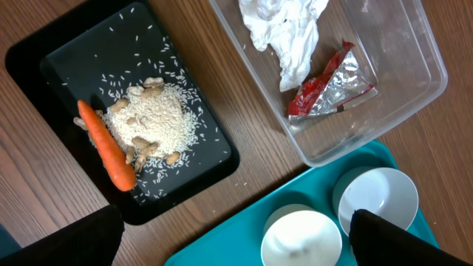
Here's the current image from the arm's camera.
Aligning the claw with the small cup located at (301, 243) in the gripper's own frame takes 10 cm right and 26 cm down.
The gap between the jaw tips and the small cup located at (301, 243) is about 34 cm.
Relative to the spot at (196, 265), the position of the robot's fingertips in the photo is higher.
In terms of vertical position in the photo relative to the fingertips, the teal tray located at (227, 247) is further down.
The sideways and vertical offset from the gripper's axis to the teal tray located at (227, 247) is 2 cm left and 26 cm down.
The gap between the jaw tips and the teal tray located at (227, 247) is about 33 cm.
